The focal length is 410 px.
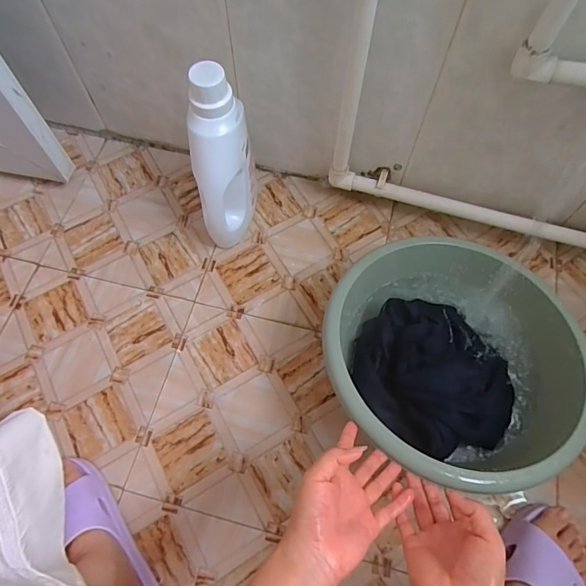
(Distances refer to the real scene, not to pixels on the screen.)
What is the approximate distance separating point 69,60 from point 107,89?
7.0 cm

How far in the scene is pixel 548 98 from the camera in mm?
543

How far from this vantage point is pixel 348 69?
0.550m

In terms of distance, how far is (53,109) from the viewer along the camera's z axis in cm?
80.9

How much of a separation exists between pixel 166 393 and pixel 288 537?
0.353 m

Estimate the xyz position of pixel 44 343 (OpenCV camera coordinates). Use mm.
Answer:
(-409, 82, 679)

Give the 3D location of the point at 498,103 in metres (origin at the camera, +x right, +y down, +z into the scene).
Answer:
(0.284, -0.261, 0.570)

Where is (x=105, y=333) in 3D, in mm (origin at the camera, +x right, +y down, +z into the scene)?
(-310, 67, 684)

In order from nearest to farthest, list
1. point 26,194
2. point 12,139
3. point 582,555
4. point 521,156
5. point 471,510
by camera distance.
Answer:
point 471,510, point 582,555, point 521,156, point 12,139, point 26,194

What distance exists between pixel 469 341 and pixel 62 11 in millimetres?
785

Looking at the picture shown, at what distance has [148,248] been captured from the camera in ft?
2.444

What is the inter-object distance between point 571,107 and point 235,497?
697mm

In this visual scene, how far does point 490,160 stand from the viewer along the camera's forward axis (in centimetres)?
65.8

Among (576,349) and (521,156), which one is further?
(521,156)

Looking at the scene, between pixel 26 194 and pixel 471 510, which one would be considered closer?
pixel 471 510

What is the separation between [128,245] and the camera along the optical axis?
0.748 metres

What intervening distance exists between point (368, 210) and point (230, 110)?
32.4 centimetres

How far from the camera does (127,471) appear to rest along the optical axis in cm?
60.2

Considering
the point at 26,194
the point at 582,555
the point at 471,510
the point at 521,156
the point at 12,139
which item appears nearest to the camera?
the point at 471,510

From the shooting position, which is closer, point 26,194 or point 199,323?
point 199,323

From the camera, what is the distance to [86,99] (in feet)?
2.537

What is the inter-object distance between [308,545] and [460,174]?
1.975ft

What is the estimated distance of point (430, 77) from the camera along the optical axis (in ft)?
1.854
